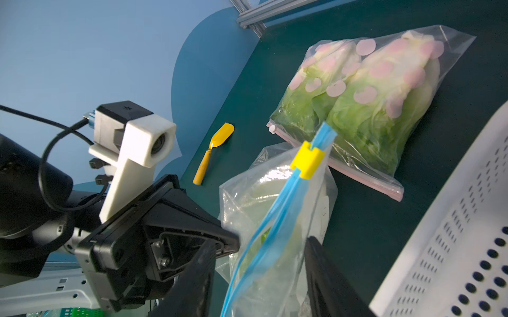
The lateral offset of the pink-dotted bag at <456, 41> from the gripper fingertips is 23.7 cm to the right.
